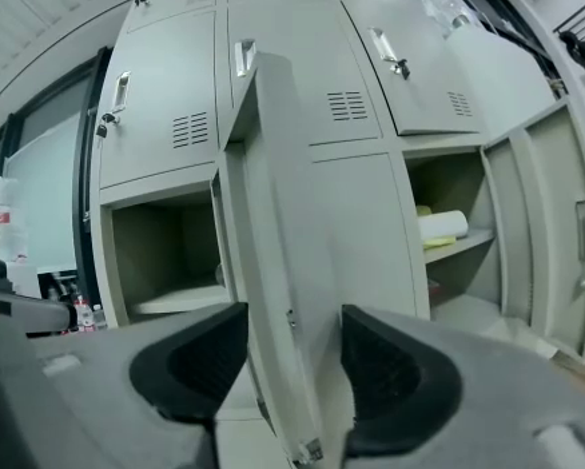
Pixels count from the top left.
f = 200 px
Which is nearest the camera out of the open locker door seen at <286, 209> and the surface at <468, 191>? The nearer one is the open locker door seen at <286, 209>.
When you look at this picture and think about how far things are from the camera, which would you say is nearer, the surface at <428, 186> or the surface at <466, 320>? The surface at <466, 320> is closer to the camera.
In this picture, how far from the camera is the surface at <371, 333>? Somewhere near 78 millimetres.
